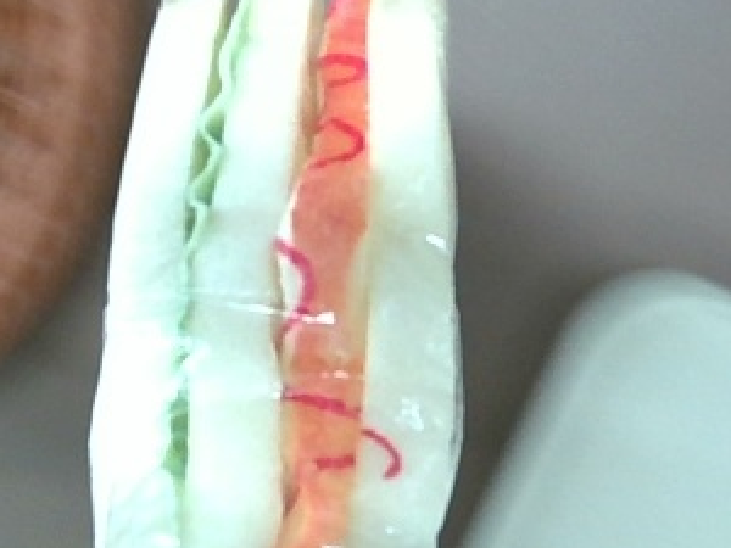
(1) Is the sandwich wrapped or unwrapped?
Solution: It is wrapped in clear plastic.
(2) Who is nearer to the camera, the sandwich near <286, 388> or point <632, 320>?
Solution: the sandwich near <286, 388>
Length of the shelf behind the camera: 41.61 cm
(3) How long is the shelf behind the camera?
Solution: 41.61 cm
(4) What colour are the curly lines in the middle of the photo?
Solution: The curly lines are pinkish red.
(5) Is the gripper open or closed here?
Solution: Can't tell from this view
